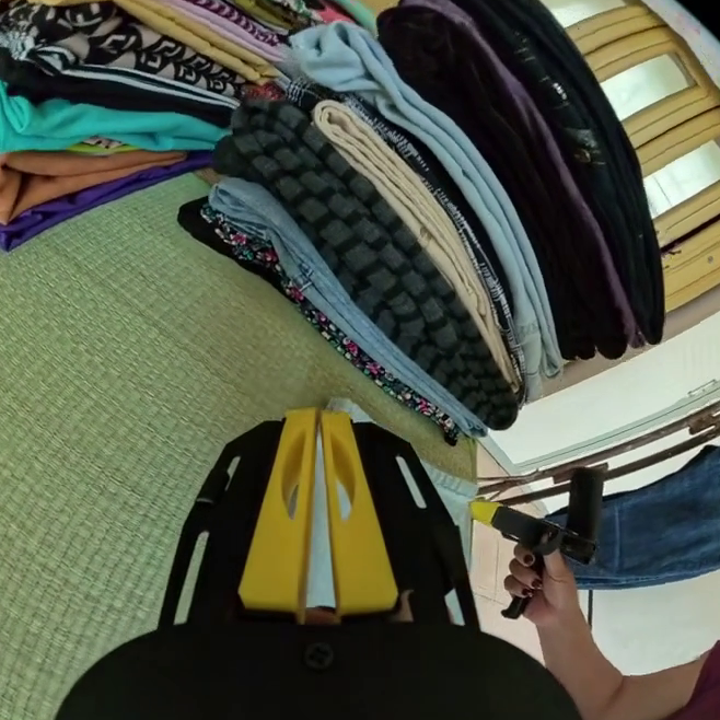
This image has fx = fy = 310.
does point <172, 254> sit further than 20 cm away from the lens yes
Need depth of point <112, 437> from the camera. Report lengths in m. 0.176
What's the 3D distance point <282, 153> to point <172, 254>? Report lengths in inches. 6.3
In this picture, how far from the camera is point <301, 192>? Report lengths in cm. 27.0
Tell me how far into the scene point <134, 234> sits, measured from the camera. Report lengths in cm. 27.4
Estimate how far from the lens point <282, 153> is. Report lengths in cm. 25.1
